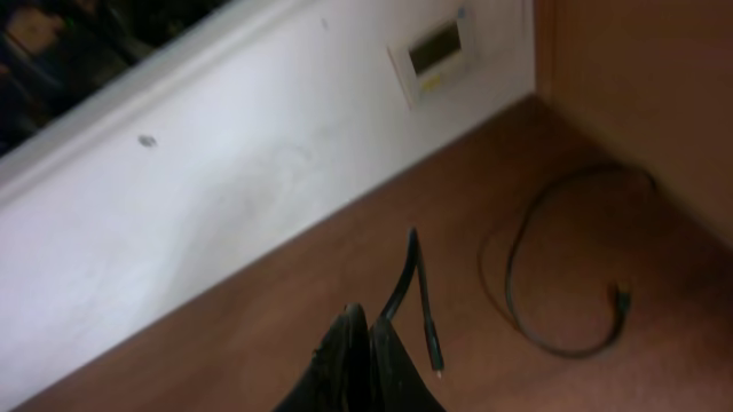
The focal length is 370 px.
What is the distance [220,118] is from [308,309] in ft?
1.149

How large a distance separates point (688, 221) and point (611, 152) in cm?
14.8

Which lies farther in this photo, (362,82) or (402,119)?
(402,119)

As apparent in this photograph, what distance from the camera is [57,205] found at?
1.639 ft

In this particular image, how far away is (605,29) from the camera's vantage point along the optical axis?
18.80 inches

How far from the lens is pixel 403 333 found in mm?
574

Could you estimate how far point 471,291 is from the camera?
57.1 cm

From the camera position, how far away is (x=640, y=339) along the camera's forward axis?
0.466 m

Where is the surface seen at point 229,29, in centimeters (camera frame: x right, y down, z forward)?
(-16.3, -21.3, 45.0)

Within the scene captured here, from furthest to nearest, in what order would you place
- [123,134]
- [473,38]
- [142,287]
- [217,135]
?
[142,287] > [473,38] > [217,135] > [123,134]

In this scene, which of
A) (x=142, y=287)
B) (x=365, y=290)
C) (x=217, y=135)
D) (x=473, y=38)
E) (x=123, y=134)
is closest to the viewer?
(x=123, y=134)

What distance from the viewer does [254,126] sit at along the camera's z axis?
53.4cm

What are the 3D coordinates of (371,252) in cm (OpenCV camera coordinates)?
(1.4, 8.6, 66.5)

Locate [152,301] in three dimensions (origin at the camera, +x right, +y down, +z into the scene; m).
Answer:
(-0.408, 0.189, 0.716)

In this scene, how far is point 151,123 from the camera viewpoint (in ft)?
1.547

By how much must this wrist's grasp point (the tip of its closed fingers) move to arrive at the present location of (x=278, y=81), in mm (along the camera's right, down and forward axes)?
(-114, -200, 405)

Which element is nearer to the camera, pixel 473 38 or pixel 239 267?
pixel 473 38

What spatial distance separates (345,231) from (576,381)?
16.76 inches

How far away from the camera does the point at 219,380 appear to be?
2.115ft

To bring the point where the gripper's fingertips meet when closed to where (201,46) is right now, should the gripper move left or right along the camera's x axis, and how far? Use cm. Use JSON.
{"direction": "left", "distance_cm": 19.9}

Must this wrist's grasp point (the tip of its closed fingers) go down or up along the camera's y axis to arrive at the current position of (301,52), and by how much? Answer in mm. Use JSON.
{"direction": "up", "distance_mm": 233}

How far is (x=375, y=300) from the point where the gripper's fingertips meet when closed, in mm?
538

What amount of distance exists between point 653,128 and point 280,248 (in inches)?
25.14

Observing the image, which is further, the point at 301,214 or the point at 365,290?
the point at 301,214

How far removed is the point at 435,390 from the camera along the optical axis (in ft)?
1.700

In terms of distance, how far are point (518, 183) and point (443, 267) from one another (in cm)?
19.4

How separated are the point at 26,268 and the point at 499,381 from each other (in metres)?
0.704
